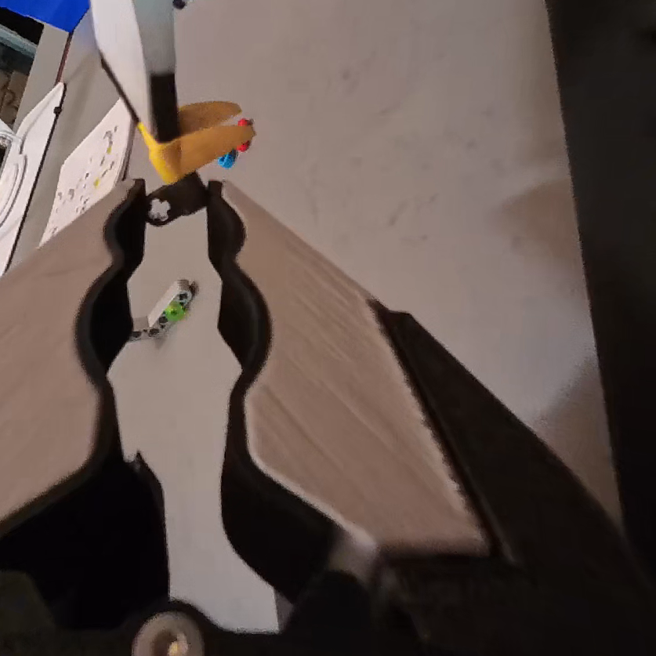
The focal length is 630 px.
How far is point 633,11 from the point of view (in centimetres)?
13.3

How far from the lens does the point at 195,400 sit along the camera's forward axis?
9.56 inches

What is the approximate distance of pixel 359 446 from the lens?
79mm

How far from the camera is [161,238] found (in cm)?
30.5

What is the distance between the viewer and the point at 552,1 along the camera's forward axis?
15.0 cm

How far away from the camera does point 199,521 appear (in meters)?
0.222

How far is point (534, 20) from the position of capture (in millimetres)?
175
